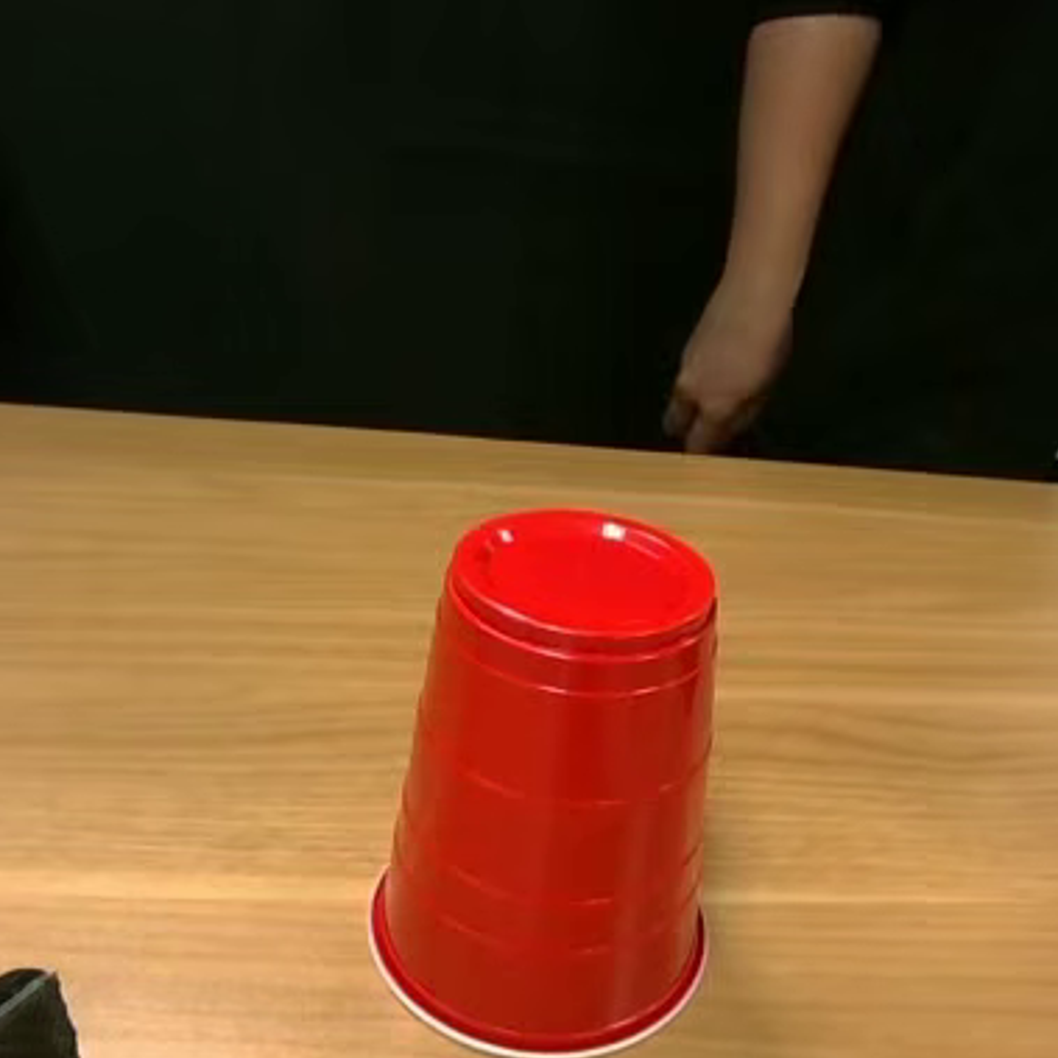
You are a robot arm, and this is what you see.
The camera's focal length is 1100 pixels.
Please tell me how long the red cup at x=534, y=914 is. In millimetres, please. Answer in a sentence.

The physical length of the red cup at x=534, y=914 comes to roughly 135 millimetres.

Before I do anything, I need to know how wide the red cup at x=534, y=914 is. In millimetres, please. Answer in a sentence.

The red cup at x=534, y=914 measures 72 millimetres across.

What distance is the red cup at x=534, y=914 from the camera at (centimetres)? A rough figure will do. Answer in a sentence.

In camera coordinates, the red cup at x=534, y=914 has a depth of 26 centimetres.

